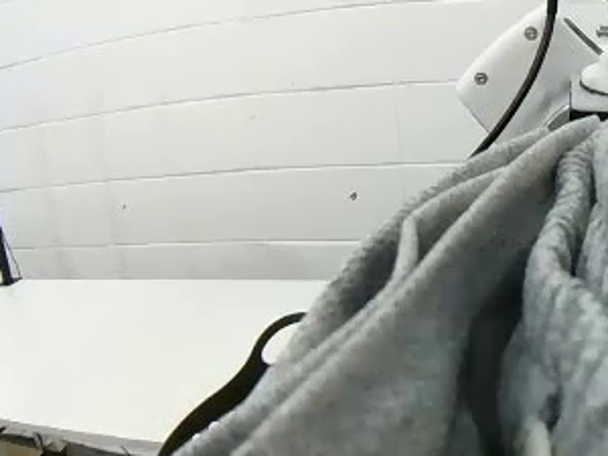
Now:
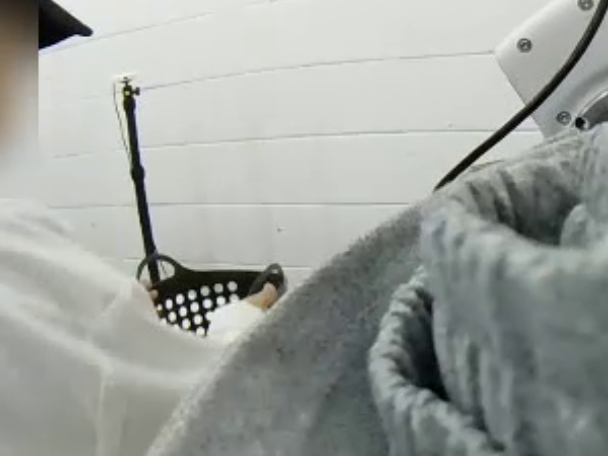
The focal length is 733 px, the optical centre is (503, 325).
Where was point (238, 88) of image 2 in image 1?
[80, 63]
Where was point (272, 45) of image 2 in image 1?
[114, 16]
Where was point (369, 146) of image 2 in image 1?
[213, 114]
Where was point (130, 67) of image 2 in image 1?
out of view
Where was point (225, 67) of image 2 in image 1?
[68, 42]
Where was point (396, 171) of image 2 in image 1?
[241, 138]
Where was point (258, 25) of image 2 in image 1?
out of view
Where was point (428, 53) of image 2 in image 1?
[271, 15]
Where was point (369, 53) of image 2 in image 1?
[212, 18]
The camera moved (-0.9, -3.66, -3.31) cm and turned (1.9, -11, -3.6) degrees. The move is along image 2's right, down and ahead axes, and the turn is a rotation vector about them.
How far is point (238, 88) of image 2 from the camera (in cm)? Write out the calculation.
In image 1: (80, 63)
Lens distortion: too large to triangulate
Depth ≈ 178.2 cm
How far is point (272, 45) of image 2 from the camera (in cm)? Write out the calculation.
In image 1: (114, 16)
Lens distortion: too large to triangulate
Depth ≈ 171.1 cm
